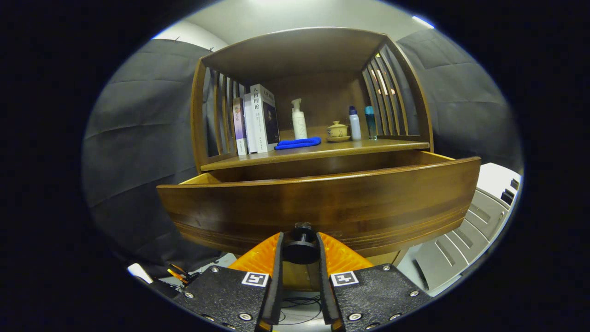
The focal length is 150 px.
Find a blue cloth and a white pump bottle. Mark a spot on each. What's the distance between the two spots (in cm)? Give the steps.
Blue cloth: at (286, 144), depth ~ 46.7 cm
White pump bottle: at (300, 129), depth ~ 49.4 cm
Difference across the image ~ 7.9 cm
Depth difference = 49.4 - 46.7 = 2.7 cm
Straight-line distance = sqrt(difference across the image**2 + depth difference**2) = sqrt(7.9**2 + 2.7**2) = 8.3 cm
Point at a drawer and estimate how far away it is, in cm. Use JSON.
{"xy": [384, 206], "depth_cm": 13.8}
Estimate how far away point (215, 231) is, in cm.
17.2
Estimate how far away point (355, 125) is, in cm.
45.1
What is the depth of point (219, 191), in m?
0.153
